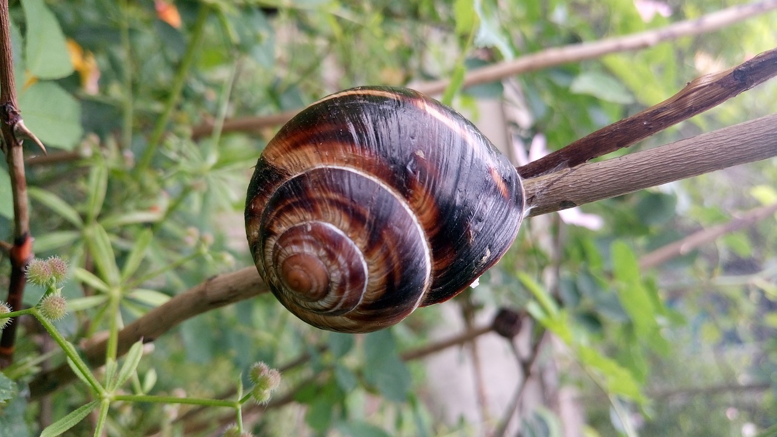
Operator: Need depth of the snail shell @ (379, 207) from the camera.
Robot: 78 mm
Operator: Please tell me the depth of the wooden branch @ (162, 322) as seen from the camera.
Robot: 89 mm
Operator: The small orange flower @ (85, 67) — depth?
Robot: 169 mm
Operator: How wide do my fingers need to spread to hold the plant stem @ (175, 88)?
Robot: 2 mm
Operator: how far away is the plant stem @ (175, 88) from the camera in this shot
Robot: 135 mm
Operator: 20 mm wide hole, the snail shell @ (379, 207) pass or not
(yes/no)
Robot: No
